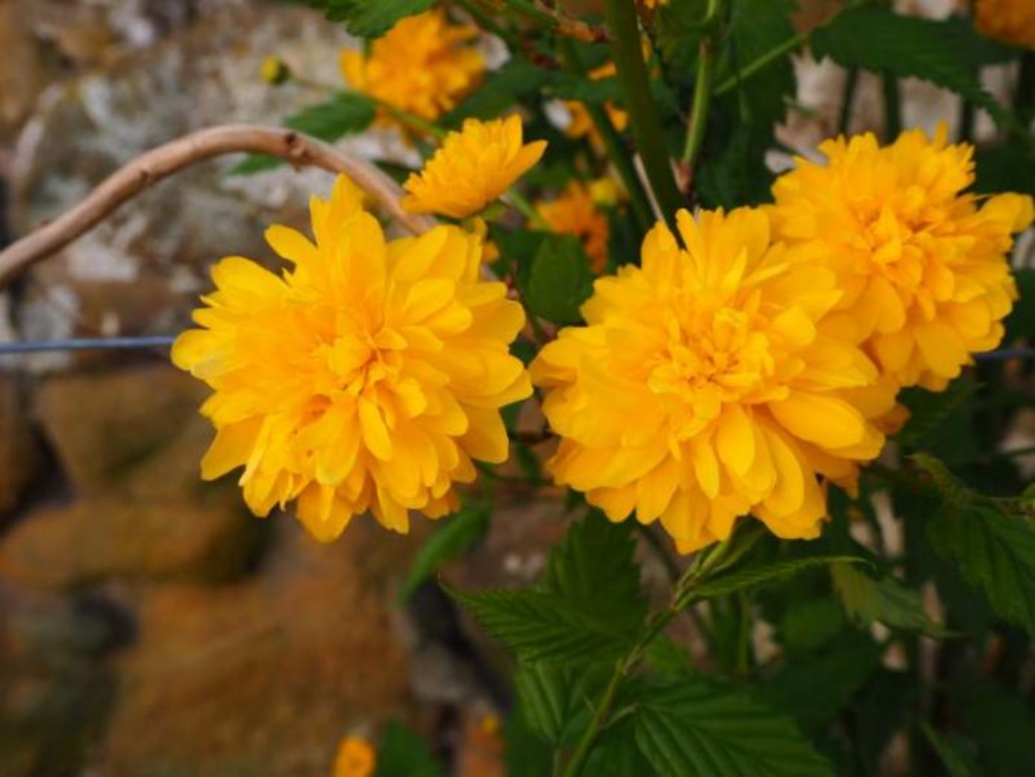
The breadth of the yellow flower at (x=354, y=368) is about 4.5 centimetres.
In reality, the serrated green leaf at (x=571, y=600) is 2.4 centimetres wide.
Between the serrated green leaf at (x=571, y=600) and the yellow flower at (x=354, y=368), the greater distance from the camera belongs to the serrated green leaf.
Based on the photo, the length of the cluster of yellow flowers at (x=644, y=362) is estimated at 11.0 centimetres.
